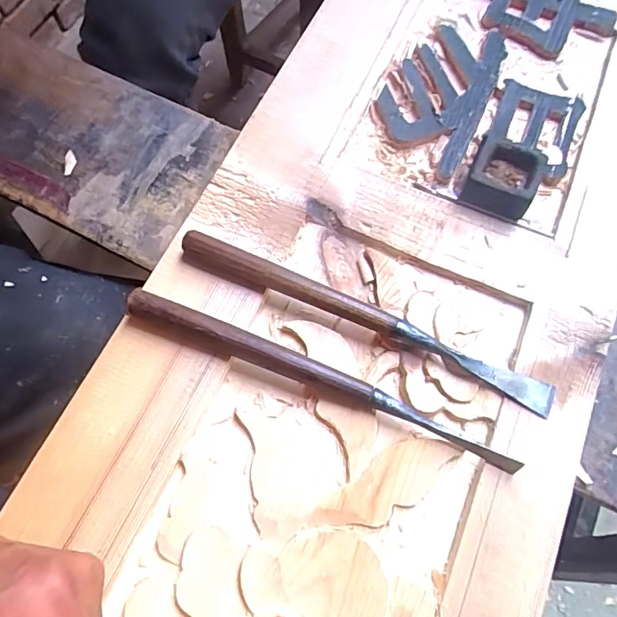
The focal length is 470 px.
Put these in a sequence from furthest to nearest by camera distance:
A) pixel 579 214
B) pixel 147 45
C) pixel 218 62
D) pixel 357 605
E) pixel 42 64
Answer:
pixel 218 62 > pixel 147 45 > pixel 42 64 > pixel 579 214 > pixel 357 605

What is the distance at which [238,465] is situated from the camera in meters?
0.286

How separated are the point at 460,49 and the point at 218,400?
350 millimetres

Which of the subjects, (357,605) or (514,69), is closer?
(357,605)

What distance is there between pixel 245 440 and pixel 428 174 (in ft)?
0.779

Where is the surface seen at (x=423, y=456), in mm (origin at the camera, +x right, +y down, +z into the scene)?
(70, 91, 288)

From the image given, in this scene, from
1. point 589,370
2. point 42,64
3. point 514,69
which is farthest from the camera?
point 42,64

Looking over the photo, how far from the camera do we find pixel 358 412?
293mm

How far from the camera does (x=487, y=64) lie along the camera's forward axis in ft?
1.288

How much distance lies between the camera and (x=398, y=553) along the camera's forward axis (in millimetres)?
271

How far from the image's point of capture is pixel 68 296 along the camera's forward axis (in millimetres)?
356

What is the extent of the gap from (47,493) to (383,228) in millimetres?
270

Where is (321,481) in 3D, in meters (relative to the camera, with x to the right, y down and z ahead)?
(0.008, 0.105, 0.284)

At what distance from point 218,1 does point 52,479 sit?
603 mm

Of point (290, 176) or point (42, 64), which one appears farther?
point (42, 64)

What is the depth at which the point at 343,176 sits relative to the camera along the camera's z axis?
1.159 feet

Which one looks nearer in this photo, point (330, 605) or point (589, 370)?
point (330, 605)

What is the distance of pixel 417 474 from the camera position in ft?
0.935

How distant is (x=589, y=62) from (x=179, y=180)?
36.2 cm

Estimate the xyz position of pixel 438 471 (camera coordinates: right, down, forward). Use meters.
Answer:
(0.080, 0.100, 0.287)

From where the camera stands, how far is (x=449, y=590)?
0.260 meters

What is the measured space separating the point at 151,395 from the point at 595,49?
0.459m

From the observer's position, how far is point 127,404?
0.291 meters
